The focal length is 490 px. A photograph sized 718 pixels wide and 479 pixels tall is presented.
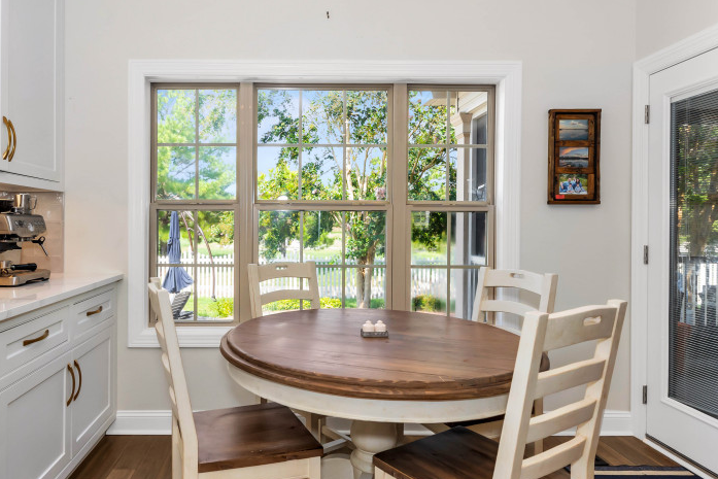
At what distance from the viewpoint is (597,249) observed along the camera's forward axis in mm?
2987

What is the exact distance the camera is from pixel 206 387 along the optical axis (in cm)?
274

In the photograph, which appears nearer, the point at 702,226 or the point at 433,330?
the point at 433,330

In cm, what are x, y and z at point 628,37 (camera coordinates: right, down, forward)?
(152, -115, 301)

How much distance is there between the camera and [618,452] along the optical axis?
277 centimetres

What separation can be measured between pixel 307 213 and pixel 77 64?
155 centimetres

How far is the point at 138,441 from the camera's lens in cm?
260

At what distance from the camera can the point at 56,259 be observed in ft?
8.61

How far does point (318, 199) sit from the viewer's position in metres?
2.93

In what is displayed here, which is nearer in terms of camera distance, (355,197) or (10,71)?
(10,71)

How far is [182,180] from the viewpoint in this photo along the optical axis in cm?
285

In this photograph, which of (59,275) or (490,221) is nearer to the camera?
(59,275)

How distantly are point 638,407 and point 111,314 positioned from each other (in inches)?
118

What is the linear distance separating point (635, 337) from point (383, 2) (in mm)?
2367

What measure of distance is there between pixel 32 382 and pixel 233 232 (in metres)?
1.39

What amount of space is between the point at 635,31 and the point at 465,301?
182 centimetres

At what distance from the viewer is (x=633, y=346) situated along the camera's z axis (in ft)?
9.74

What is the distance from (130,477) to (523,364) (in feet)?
6.60

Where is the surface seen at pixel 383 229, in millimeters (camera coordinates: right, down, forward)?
(135, -61, 2974)

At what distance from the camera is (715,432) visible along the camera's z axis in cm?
250

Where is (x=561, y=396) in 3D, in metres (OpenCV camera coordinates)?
(1.18, 0.93, 3.04)

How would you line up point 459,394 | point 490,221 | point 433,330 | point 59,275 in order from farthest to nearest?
point 490,221 → point 59,275 → point 433,330 → point 459,394

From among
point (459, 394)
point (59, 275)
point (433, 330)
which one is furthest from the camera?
point (59, 275)
